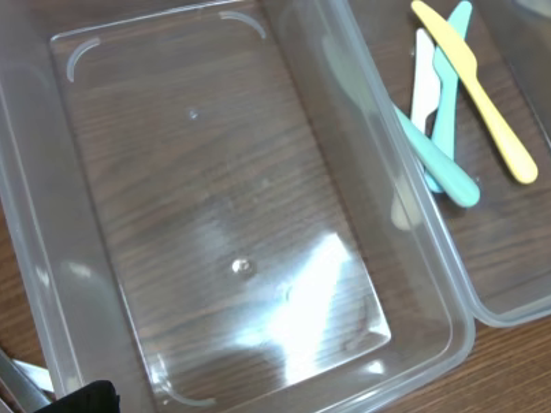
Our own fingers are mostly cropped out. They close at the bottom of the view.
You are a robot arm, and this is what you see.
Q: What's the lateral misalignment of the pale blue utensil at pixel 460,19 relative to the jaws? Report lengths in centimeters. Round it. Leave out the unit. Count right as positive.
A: 10
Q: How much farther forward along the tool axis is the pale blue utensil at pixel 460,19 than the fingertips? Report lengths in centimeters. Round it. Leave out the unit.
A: 34
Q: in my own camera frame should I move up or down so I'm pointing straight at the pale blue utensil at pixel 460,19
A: up
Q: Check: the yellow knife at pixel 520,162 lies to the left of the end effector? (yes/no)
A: no
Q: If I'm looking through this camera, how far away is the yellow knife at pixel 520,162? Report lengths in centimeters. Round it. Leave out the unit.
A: 34
